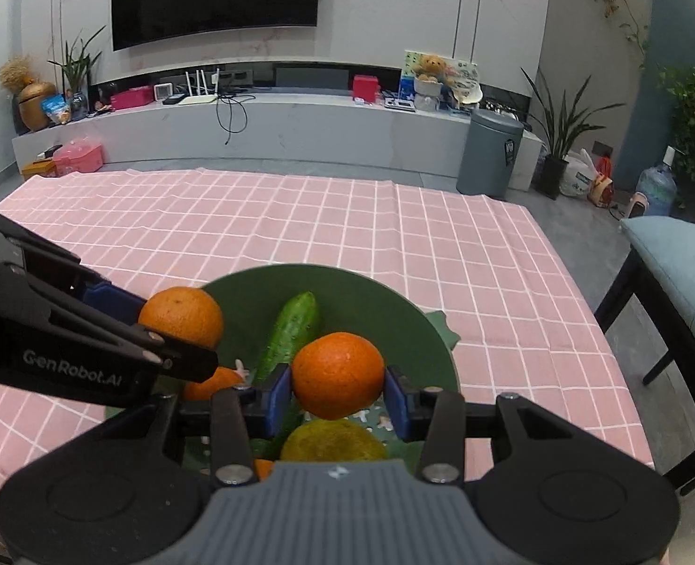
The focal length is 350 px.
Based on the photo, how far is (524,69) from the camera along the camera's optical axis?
1.461m

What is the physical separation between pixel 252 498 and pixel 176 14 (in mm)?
2092

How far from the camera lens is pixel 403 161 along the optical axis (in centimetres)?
163.7

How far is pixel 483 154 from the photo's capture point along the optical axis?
1.369 meters

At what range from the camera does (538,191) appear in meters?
1.714

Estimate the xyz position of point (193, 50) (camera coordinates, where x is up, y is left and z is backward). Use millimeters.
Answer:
(1287, 840, -1487)

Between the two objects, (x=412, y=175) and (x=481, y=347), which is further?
(x=412, y=175)

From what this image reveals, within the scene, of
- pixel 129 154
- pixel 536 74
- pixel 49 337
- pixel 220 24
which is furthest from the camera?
pixel 129 154

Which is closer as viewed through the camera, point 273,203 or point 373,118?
point 273,203

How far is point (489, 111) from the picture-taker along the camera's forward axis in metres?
1.353

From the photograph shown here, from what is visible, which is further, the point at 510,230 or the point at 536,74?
the point at 536,74

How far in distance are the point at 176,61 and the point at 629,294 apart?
7.240 ft

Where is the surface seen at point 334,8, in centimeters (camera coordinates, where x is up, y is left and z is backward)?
(136.3, 5.7, -135.3)

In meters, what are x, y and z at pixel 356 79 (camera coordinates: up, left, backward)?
(1.009, -0.050, -1.543)

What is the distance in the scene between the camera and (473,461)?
226mm

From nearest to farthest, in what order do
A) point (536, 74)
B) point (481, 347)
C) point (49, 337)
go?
point (49, 337), point (481, 347), point (536, 74)

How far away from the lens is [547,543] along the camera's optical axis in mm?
33

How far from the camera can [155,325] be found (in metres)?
0.153

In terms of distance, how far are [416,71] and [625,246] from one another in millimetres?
1419

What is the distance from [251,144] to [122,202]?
4.114 feet

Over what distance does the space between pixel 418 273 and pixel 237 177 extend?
1.175ft

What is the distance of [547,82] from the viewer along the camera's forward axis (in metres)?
1.470

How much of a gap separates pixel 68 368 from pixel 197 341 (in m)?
0.090
